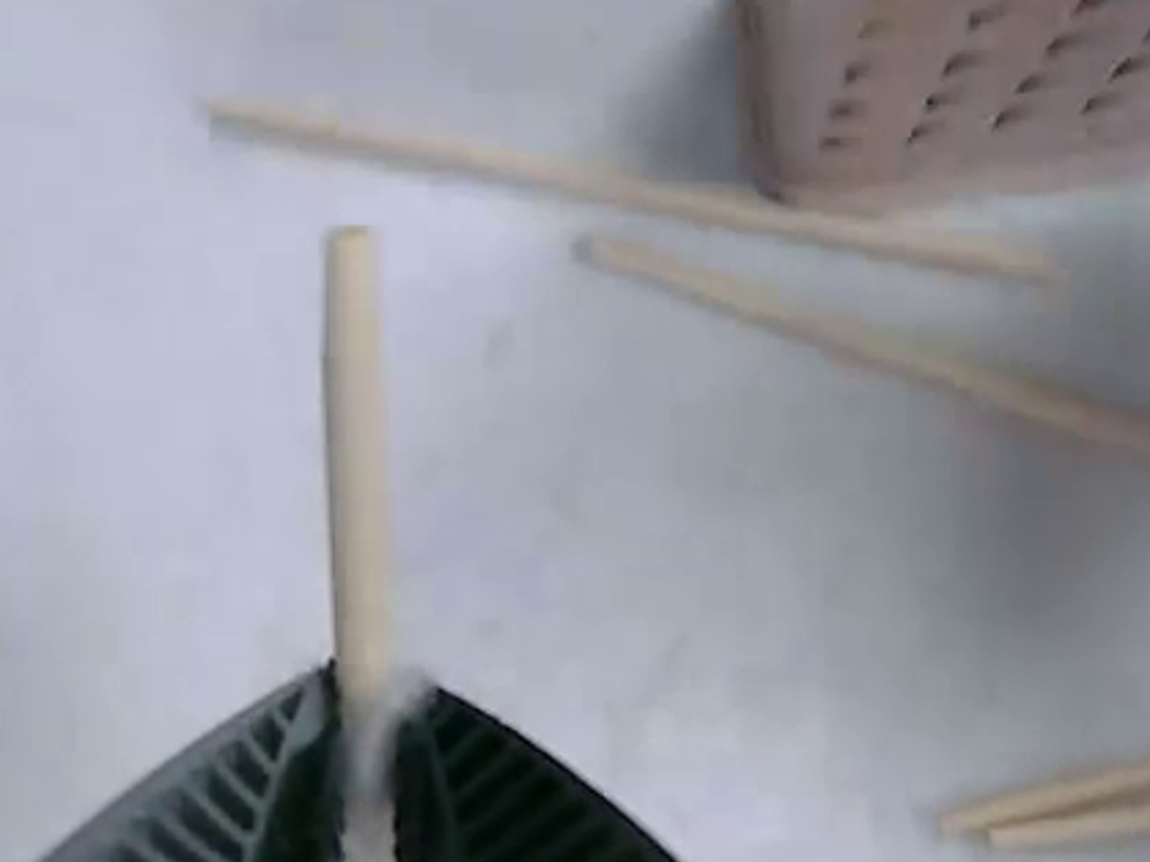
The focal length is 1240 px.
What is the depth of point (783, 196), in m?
0.265
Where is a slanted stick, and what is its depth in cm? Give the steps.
Pixel: (712, 207)
Edges: (206, 110), (1055, 270)
Span in the image = √((1055 - 206)² + (270 - 110)²) = 864 px
Physical span ≈ 19.7 cm
Distance = focal length · physical span / span in the image = 1240 · 19.7 / 864 = 28.3 cm
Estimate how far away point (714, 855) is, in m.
0.264
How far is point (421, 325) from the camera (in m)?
0.288
